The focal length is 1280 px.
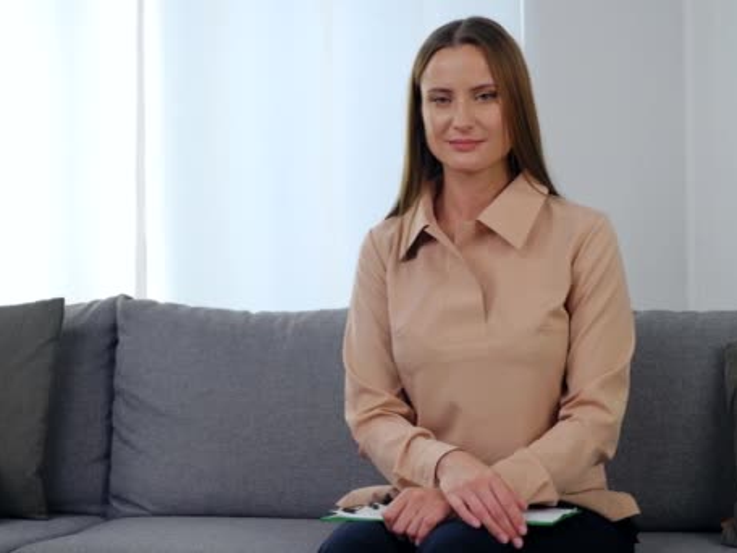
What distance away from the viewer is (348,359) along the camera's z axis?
207 centimetres

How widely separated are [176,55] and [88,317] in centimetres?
135

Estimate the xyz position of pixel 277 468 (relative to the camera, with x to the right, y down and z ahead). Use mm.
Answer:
(-179, 375, 2499)

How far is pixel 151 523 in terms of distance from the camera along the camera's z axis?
8.06ft

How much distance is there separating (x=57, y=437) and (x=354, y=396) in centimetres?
91

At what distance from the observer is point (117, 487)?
2.63 m

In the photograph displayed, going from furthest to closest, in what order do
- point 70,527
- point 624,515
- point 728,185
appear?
point 728,185 → point 70,527 → point 624,515

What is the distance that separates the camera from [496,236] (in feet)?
6.58

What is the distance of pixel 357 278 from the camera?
2127 mm

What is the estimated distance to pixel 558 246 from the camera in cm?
197

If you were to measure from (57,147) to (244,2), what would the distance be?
2.38 feet

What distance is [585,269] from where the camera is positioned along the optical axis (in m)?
1.93

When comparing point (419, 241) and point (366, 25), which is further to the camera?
point (366, 25)

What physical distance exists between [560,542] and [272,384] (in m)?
0.98

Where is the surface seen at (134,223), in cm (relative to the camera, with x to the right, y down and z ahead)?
(-71, -16, 388)

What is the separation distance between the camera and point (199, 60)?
385 centimetres

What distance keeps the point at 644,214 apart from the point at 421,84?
1.84 m

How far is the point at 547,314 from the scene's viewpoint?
6.25 ft

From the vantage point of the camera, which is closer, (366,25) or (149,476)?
(149,476)

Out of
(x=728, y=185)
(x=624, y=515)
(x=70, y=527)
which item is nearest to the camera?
(x=624, y=515)

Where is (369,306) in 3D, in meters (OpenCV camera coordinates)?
(0.00, 0.05, 2.08)

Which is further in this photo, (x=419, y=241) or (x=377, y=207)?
(x=377, y=207)

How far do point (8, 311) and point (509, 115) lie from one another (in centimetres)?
122
